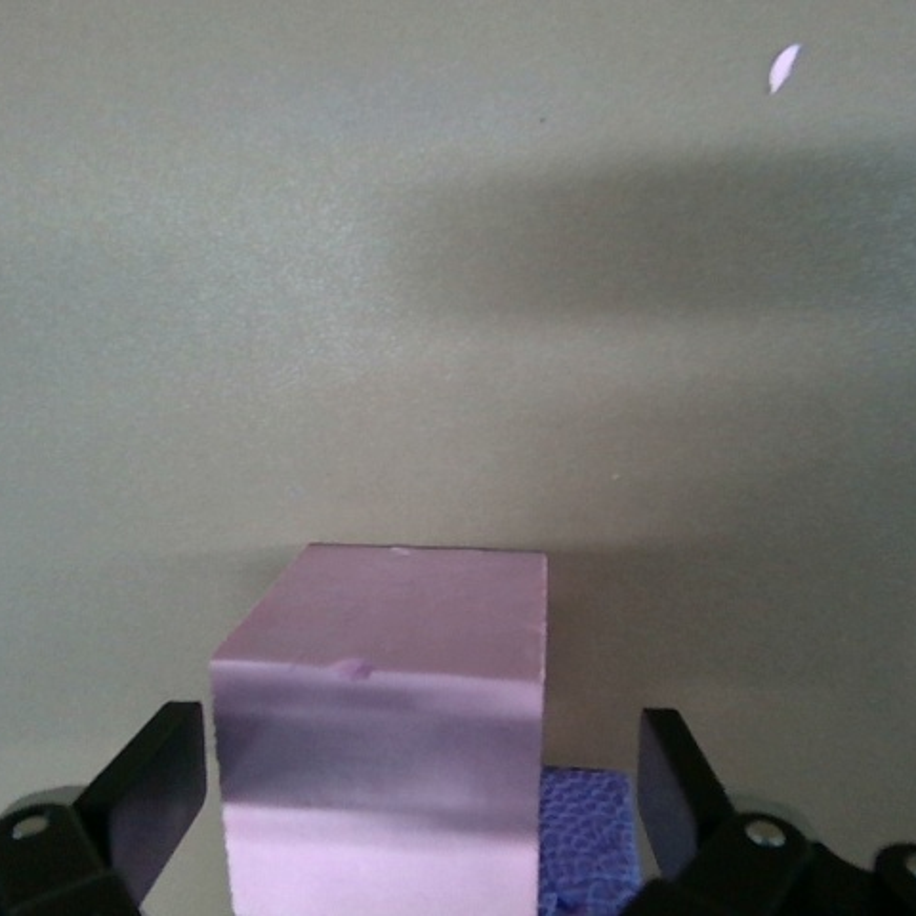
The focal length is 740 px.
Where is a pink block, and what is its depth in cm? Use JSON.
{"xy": [380, 682], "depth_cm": 13.3}
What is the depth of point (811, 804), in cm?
19.5
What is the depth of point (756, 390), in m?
0.17
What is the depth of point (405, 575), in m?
0.17
